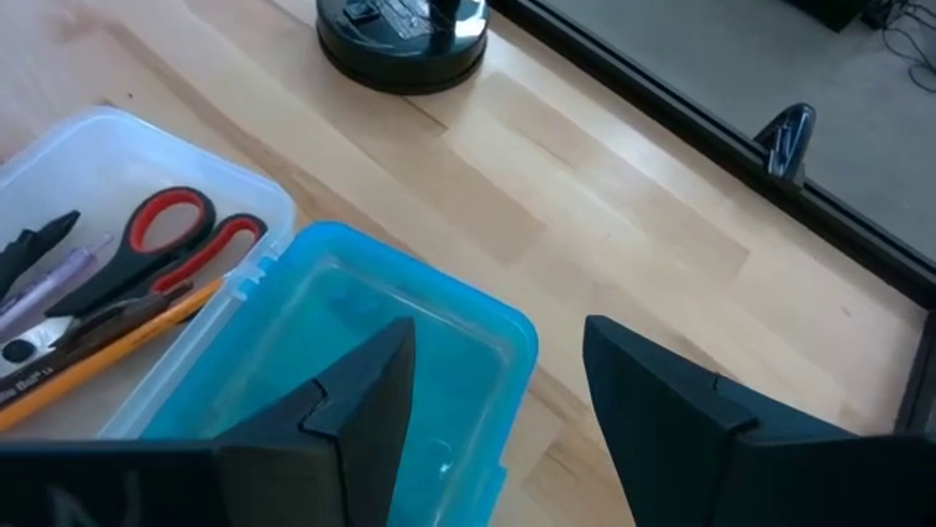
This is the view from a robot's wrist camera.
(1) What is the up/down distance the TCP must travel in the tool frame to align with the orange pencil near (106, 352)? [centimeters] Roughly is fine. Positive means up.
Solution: -5
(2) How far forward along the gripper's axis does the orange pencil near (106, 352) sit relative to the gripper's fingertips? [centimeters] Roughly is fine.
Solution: 8
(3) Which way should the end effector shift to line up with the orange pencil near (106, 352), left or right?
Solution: left
